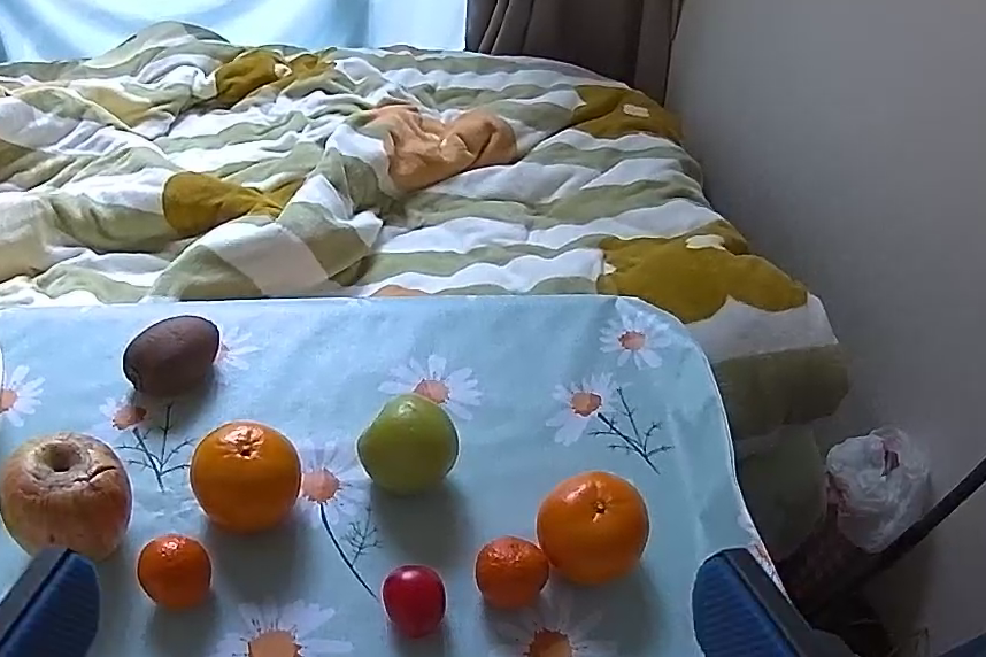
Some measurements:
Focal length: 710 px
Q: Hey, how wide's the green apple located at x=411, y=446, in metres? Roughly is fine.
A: 0.05 m
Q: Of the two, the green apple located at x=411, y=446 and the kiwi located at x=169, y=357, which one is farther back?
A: the kiwi
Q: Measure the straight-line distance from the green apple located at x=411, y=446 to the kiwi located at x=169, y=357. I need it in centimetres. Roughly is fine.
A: 17 cm
